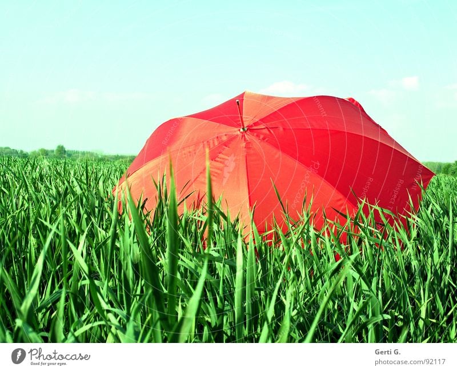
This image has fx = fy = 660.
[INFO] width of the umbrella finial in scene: 0.01 m.
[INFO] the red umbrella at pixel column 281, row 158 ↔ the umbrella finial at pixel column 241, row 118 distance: 0.17 m.
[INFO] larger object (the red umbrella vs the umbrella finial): The red umbrella.
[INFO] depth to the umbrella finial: 2.00 m.
